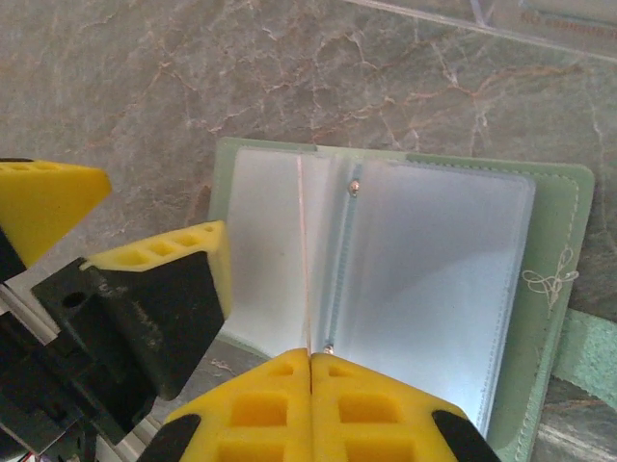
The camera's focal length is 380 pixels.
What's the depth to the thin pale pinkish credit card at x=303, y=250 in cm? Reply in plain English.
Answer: Somewhere near 17.1 centimeters.
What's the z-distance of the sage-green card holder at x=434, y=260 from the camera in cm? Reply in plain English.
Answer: About 13.5 centimeters from the camera.
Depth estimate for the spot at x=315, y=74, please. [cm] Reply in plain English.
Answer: 17.0 centimeters from the camera.
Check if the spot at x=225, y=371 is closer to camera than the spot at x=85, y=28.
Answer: Yes
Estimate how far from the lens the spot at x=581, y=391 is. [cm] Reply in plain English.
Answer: That's 11.1 centimeters.
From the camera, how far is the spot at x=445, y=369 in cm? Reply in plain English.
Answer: It's 13.3 centimeters away.
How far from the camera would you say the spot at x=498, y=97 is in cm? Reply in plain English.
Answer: The spot at x=498, y=97 sits about 12.3 centimeters away.
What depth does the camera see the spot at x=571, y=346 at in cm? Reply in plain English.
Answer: Maybe 11.2 centimeters.
